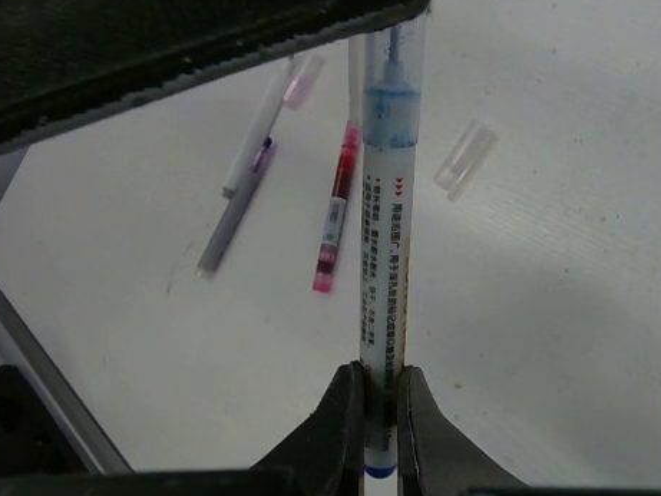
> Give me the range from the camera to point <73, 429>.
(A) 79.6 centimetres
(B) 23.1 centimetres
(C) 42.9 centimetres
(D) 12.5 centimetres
C
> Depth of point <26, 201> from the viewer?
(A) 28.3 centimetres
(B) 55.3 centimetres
B
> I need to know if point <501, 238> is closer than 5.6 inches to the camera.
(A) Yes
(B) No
B
